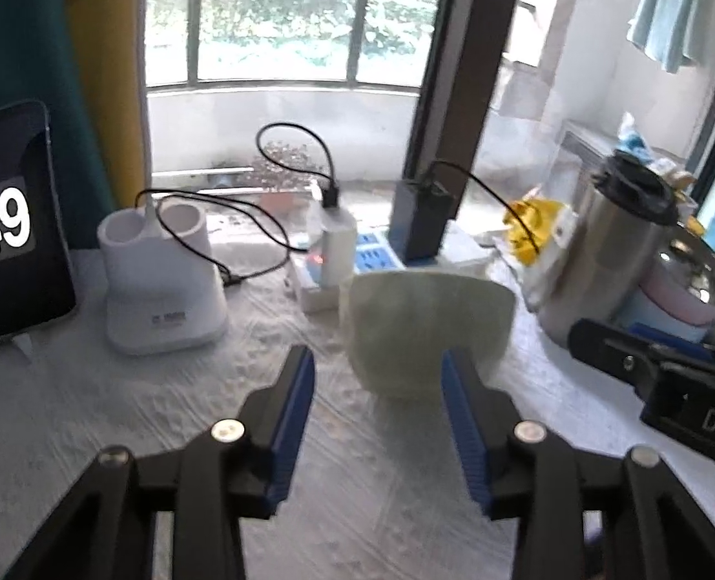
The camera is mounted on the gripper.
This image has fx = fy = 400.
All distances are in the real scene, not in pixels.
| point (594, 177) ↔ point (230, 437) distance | 28.2 cm. |
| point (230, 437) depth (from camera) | 7.9 cm. |
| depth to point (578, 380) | 29.8 cm. |
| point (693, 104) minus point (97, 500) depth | 117.1 cm. |
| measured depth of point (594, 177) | 24.3 cm. |
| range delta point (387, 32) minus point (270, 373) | 21.4 cm. |
